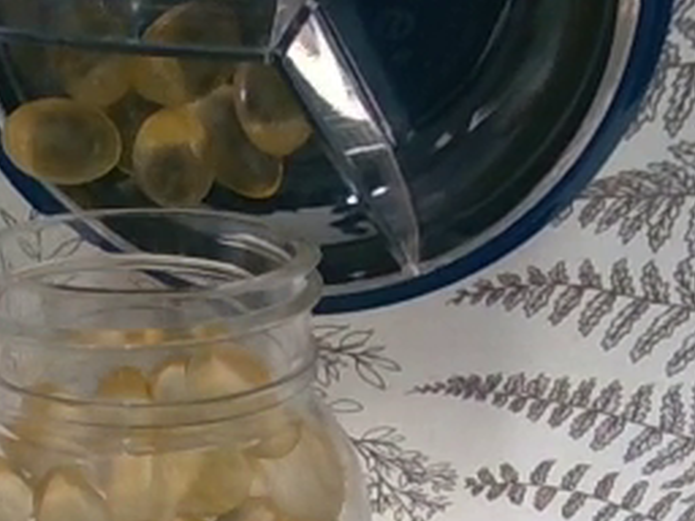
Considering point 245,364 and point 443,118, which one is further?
point 443,118

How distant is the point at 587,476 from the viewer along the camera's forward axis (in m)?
0.174

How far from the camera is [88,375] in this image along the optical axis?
3.79 inches

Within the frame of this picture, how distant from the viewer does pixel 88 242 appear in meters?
0.110

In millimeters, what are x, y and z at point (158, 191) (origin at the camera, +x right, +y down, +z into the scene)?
(-21, -8, 121)

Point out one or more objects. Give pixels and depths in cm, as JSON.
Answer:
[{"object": "round dark-blue container", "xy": [636, 23], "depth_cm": 11.2}]

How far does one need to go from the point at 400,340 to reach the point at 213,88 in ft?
0.181

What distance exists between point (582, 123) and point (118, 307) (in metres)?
0.052

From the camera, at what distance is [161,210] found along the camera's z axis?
121 mm

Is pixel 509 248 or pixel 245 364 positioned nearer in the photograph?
pixel 245 364

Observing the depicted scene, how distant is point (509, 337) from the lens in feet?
0.518

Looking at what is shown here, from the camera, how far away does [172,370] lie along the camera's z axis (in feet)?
0.318

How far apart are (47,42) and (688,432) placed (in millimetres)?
109

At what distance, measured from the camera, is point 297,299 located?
0.103 metres

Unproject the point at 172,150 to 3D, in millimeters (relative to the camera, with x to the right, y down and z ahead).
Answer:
(-20, -12, 120)

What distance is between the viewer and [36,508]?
9.7cm

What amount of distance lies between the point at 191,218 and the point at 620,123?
4.6cm

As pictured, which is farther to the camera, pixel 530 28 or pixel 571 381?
pixel 571 381
